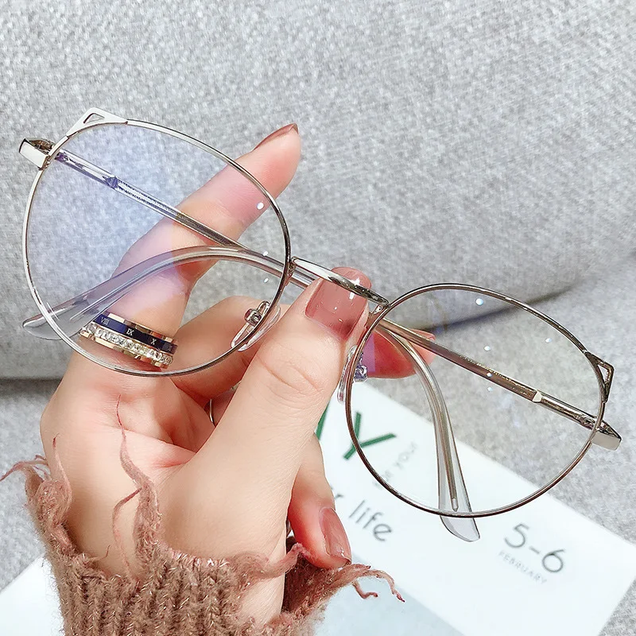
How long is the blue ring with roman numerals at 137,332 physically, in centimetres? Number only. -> 1.8
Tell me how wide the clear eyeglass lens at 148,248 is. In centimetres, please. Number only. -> 5.2
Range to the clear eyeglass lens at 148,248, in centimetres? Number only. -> 19.6
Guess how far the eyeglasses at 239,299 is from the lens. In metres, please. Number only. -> 0.214
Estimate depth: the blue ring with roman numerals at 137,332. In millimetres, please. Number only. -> 194
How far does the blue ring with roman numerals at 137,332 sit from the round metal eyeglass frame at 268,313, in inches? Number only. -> 1.1
